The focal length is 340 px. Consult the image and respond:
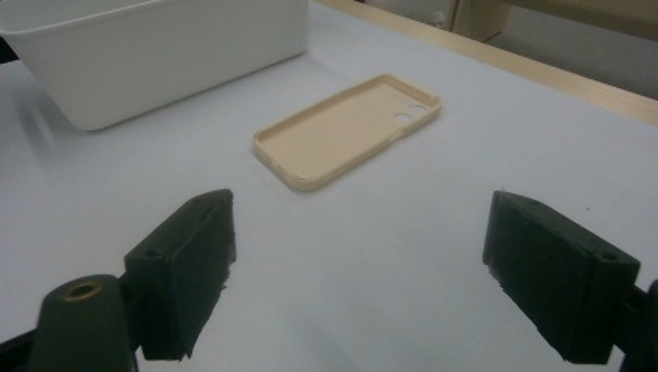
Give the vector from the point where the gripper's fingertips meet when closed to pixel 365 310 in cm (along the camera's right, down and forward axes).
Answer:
(1.2, 6.4, 7.8)

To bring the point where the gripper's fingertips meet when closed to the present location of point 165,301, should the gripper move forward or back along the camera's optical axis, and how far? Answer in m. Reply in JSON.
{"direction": "back", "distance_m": 0.048}

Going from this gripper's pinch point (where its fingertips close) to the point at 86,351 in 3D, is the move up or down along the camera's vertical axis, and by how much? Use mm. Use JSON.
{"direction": "down", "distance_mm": 16}

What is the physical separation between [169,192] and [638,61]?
2417 mm

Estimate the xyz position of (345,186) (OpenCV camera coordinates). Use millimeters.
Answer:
(13, 0, 256)

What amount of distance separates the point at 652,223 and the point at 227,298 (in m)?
0.282

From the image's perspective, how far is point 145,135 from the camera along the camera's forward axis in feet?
0.999

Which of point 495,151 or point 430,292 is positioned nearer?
point 430,292

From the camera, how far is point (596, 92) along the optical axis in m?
0.378

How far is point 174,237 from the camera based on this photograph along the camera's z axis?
70 millimetres

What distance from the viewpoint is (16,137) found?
1.001 feet

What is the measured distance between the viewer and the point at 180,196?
0.831 feet

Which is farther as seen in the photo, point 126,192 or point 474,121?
point 474,121

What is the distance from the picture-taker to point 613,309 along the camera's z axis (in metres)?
0.064

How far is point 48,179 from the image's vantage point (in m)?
0.268

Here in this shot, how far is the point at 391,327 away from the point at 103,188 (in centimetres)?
23.5

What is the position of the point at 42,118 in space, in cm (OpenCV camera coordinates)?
(-27.7, -6.6, 32.5)

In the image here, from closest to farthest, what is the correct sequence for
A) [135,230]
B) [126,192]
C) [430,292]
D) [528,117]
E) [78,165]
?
[430,292]
[135,230]
[126,192]
[78,165]
[528,117]

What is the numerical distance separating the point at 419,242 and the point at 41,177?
0.298 metres

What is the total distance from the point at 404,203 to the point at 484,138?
10.9 centimetres

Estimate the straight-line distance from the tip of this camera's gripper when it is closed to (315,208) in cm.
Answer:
13.2

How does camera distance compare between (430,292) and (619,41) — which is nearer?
(430,292)

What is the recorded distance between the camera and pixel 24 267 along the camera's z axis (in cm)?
21.3

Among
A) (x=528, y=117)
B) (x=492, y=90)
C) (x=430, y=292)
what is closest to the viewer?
(x=430, y=292)

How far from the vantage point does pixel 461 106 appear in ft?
1.074

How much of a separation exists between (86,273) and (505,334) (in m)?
0.248

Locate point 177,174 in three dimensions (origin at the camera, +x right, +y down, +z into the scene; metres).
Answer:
(-0.120, -0.009, 0.269)
